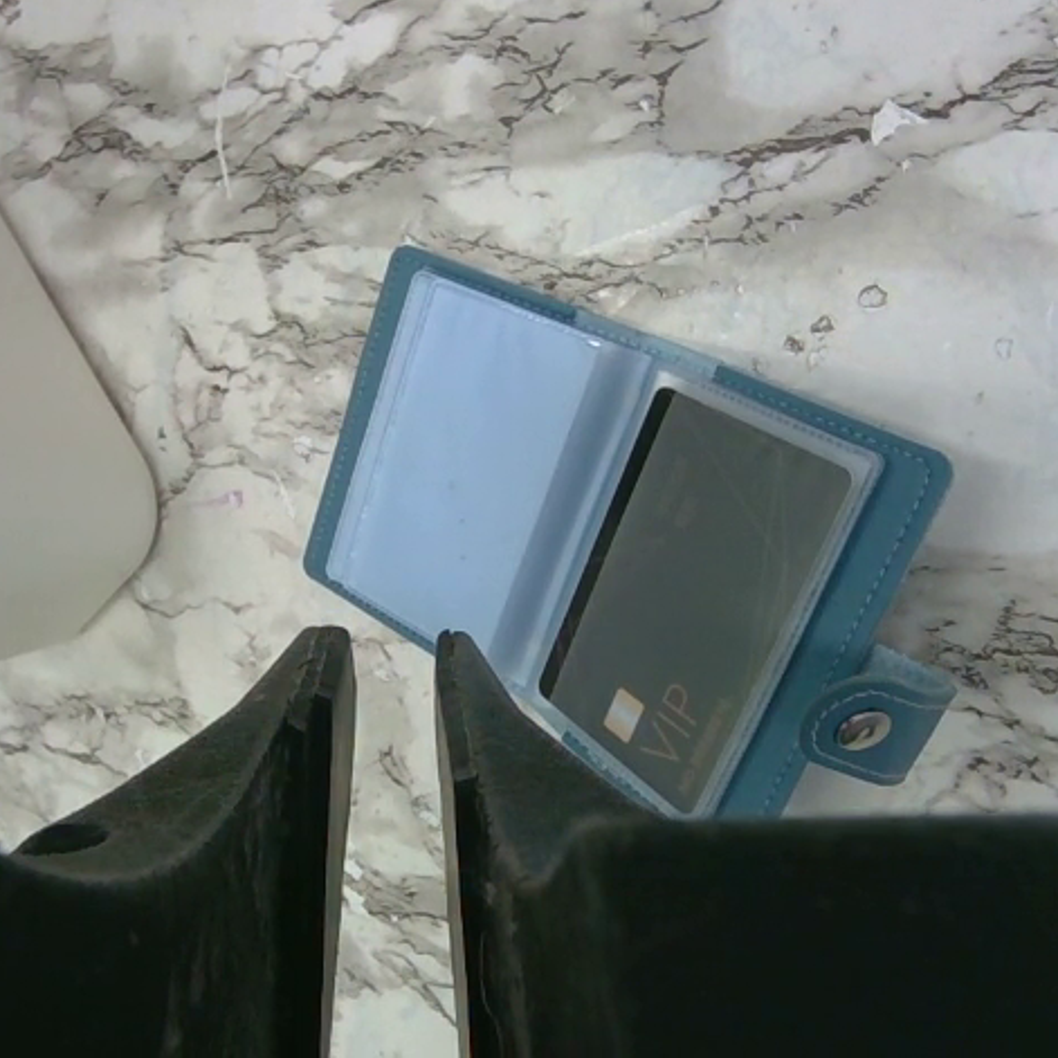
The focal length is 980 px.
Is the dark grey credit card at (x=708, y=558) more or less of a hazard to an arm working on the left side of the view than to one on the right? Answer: less
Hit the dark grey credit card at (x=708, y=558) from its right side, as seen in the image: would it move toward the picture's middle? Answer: yes
